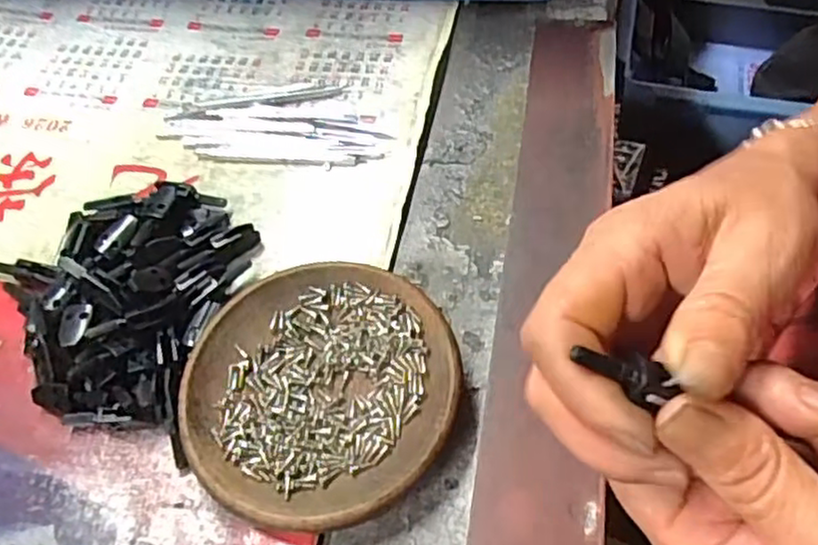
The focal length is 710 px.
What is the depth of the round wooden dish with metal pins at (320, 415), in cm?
30.0
